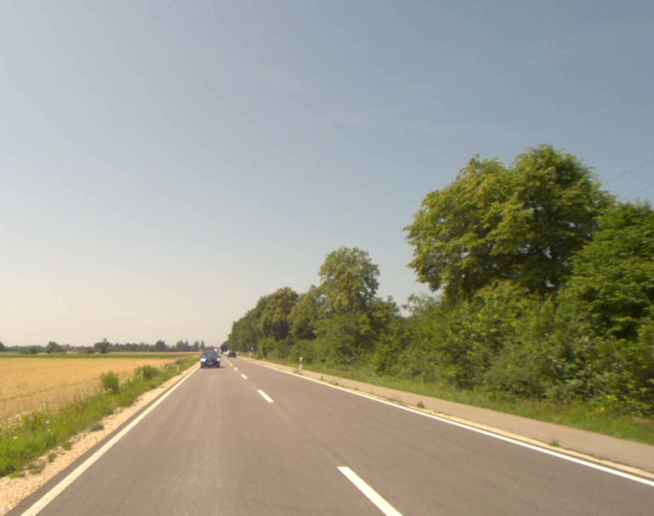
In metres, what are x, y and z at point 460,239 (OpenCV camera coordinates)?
(5.21, -0.53, 22.61)

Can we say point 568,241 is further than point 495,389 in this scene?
Yes

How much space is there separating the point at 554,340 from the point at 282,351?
57.1 meters

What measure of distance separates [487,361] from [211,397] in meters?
9.88

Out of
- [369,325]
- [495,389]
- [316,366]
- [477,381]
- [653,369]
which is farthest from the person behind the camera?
[369,325]

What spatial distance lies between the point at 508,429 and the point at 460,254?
35.9 feet

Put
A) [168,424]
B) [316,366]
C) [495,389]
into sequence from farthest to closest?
[316,366], [495,389], [168,424]

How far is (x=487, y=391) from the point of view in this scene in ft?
57.3

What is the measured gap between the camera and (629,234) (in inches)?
769

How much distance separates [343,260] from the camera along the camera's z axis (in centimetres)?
5451

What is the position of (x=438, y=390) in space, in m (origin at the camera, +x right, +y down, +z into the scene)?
(4.44, 5.64, 21.02)

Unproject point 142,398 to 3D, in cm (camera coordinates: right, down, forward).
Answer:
(-675, 505, 1608)

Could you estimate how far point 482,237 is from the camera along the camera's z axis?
75.8ft

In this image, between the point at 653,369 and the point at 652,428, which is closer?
the point at 652,428

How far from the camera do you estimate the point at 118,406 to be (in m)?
13.2

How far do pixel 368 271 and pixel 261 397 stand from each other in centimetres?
3837

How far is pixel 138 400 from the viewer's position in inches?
596

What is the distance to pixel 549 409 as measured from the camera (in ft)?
45.8

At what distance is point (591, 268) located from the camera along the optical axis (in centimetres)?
1994

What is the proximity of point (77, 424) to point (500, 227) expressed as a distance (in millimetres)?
17113

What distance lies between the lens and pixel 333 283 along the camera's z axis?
51.9 metres

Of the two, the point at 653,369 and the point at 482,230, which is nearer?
the point at 653,369

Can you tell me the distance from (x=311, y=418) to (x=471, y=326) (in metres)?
10.2
